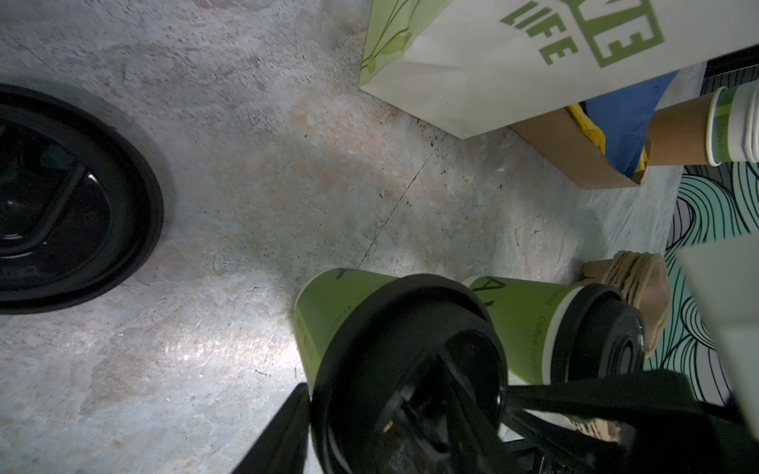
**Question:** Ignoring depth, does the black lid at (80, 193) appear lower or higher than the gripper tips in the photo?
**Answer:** higher

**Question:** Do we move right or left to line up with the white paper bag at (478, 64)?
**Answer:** right

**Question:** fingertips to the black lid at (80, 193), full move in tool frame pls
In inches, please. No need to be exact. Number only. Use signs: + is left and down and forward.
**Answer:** (5, -2, 2)

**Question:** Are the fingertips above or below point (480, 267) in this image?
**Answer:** below

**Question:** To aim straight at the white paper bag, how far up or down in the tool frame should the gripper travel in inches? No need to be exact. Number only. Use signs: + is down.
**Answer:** -4

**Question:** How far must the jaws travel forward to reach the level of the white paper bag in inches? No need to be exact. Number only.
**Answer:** 5

